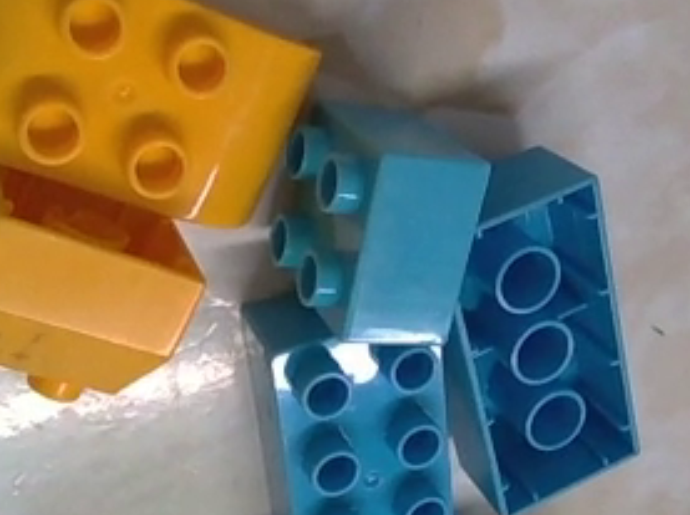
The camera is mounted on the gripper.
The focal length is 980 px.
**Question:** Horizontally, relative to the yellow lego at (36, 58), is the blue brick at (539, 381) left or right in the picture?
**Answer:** Right

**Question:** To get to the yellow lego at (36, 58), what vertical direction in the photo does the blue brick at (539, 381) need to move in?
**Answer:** Up

